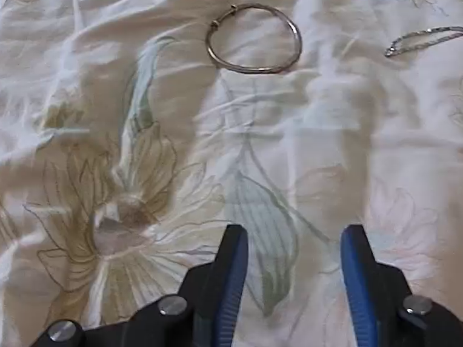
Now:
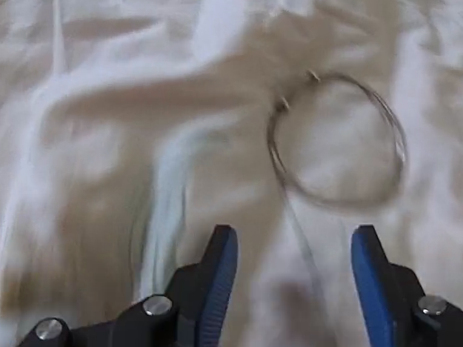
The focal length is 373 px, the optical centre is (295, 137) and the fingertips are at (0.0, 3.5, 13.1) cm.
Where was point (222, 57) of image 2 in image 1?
out of view
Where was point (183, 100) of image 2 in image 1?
[151, 23]
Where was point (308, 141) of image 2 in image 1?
[232, 41]
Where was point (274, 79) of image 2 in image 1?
[208, 10]
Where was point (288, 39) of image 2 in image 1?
out of view
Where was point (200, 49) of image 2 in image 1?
out of view
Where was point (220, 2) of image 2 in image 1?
out of view
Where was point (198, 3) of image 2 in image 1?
out of view
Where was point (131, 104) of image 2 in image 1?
[121, 29]
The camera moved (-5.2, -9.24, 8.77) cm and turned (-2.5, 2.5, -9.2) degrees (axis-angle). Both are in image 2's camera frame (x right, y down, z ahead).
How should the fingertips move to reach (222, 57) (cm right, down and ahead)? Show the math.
In image 1: out of view, so can't triangulate
Depth ≈ 15.5 cm
Right of the camera = (x - centre x) * depth / focal length = (222 - 295) * 15.5 / 373 = -3.0 cm
Down from the camera = (y - centre y) * depth / focal length = (57 - 137) * 15.5 / 373 = -3.3 cm
Offset = (right, down, depth) - fingertips = (-3.0, -3.3, 15.5) - (0.0, 3.5, 13.1) = (-3.0, -6.8, 2.4) cm
Would the fingertips close on that exact spot? no
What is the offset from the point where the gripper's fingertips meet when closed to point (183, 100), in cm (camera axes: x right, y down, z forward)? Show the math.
In image 1: (151, 23)
Lens distortion: too large to triangulate
Depth ≈ 14.7 cm
Right of the camera ≈ -4.6 cm
Down from the camera ≈ -1.5 cm
Offset = (right, down, depth) - fingertips = (-4.6, -1.5, 14.7) - (0.0, 3.5, 13.1) = (-4.6, -5.0, 1.6) cm
Would the fingertips close on that exact spot? no
